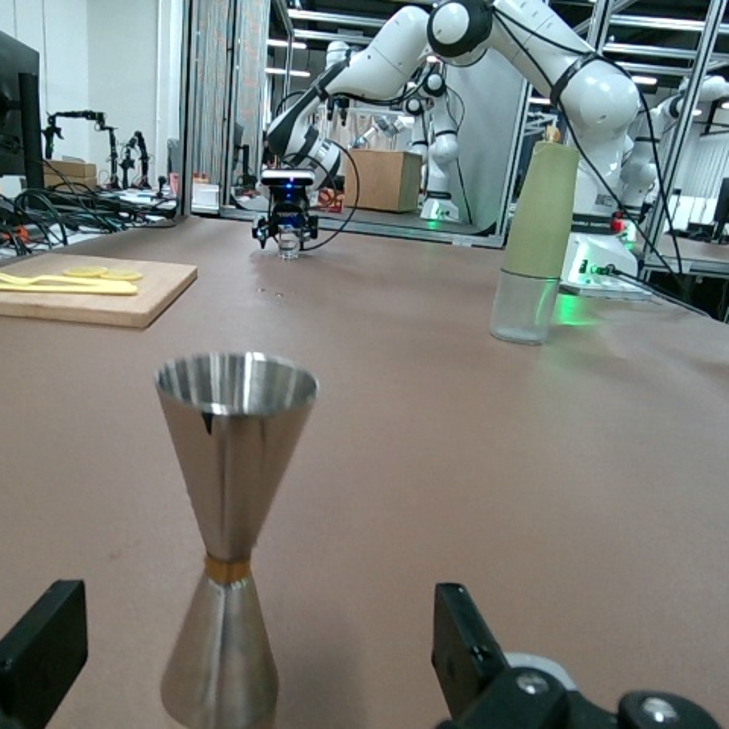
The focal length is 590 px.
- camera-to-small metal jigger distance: 0.159 meters
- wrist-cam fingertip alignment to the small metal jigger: left 0.010 meters / up 0.037 meters
